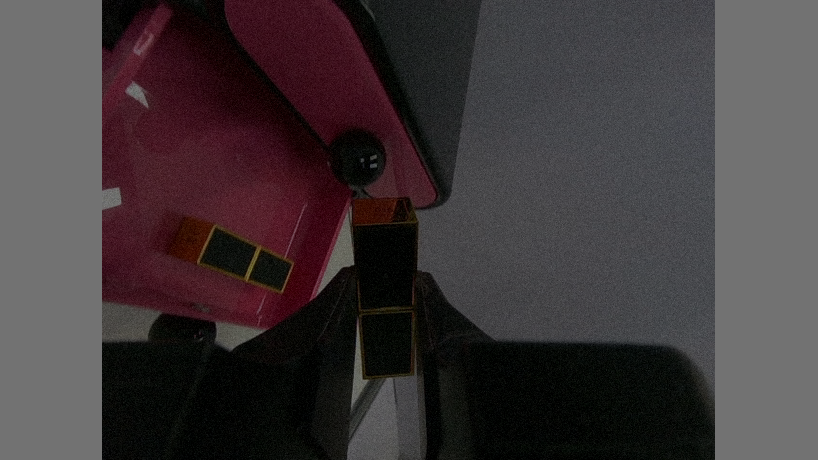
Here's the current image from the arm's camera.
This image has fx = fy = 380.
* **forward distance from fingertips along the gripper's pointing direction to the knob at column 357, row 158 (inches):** 2.6
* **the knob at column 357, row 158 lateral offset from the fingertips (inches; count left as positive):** +0.7
